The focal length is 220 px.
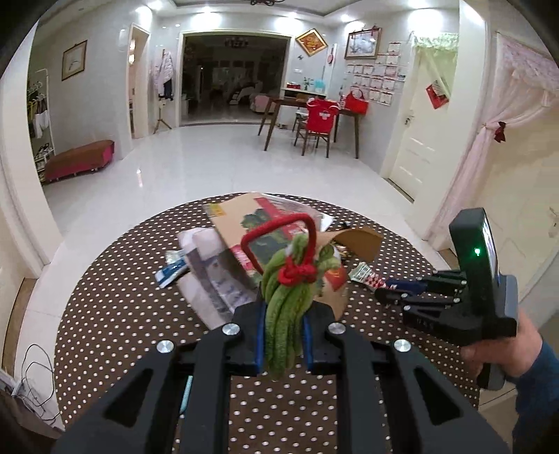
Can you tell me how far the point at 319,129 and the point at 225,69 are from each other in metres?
3.37

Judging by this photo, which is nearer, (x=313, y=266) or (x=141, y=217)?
(x=313, y=266)

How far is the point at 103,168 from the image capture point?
6.683 ft

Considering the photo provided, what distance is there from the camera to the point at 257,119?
14.063 feet

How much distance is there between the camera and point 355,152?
3.11 m

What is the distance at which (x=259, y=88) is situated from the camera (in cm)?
433.0

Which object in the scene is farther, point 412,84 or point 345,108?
point 345,108

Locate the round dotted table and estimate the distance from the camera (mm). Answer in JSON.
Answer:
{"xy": [122, 297], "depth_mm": 195}

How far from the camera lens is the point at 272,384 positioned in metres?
0.16

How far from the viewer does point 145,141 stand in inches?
113.69

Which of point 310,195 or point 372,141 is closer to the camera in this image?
point 310,195

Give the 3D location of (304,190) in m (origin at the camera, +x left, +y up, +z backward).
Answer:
(-0.217, 0.413, -2.021)

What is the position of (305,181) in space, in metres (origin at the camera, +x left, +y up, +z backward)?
(-0.244, 0.548, -2.189)

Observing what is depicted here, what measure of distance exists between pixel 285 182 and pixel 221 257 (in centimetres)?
197.3

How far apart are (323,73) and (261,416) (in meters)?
4.99

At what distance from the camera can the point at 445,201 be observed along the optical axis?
139.6cm

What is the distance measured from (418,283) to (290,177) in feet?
6.97

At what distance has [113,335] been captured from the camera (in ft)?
0.52

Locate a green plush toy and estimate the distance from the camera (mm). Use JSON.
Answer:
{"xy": [285, 307], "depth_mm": 93}
